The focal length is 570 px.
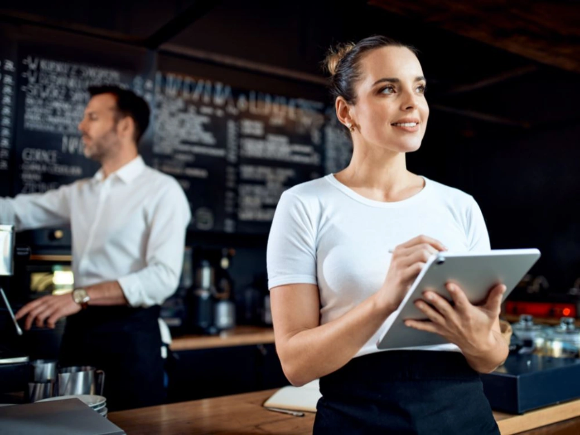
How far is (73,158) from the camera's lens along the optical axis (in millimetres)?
2955

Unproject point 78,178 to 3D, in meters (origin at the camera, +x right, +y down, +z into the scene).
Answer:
(-1.09, -0.20, 2.95)

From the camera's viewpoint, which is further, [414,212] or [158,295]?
[158,295]

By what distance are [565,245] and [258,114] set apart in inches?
94.4

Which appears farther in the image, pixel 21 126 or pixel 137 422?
pixel 21 126

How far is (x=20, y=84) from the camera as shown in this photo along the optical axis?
9.24ft

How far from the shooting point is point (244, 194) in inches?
149

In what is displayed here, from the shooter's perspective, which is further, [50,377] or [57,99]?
[57,99]

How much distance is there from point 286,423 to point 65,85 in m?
2.30

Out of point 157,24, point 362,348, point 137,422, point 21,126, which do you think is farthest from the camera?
point 157,24

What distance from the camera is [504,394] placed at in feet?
4.45

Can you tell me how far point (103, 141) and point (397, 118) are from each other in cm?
173

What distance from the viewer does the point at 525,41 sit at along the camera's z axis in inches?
72.9

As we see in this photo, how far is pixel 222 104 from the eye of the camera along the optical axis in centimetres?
372

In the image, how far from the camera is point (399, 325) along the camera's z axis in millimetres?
953

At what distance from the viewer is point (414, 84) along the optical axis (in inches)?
45.1

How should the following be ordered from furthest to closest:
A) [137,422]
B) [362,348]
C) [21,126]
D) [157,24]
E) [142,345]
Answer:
[157,24]
[21,126]
[142,345]
[137,422]
[362,348]

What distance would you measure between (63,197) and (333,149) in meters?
2.16

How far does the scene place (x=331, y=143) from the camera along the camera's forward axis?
13.8 feet

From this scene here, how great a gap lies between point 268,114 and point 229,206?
708 millimetres

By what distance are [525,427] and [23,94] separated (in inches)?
104

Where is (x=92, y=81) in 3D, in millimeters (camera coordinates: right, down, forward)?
(-1031, -710, 2992)

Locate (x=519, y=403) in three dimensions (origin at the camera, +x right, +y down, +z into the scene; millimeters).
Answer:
(530, 431, 1327)
